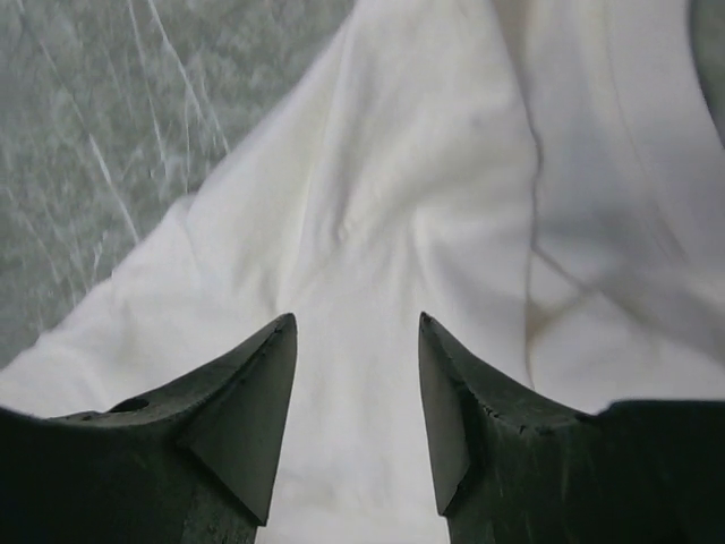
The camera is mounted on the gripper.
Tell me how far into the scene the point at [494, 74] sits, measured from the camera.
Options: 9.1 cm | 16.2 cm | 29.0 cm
16.2 cm
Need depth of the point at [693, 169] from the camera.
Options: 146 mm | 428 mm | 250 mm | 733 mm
146 mm
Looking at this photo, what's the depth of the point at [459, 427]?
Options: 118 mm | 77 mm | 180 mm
77 mm
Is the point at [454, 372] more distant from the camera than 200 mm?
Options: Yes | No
No
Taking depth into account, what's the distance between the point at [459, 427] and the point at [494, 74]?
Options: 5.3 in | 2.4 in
5.3 in
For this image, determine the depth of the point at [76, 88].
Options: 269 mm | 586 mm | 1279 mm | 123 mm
269 mm
